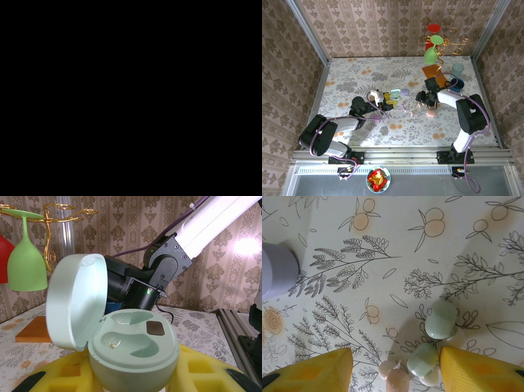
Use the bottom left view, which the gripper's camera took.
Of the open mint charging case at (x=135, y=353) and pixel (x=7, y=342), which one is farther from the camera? The farther one is pixel (x=7, y=342).
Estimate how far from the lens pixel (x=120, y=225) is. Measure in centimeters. About 69.4 centimeters.
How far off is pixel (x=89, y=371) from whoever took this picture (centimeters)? 6.3 centimeters, roughly.
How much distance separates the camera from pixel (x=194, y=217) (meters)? 0.249 meters.
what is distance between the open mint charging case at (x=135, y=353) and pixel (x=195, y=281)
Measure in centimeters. Somewhere around 67.3 centimeters.
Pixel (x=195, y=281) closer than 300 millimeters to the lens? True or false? False.
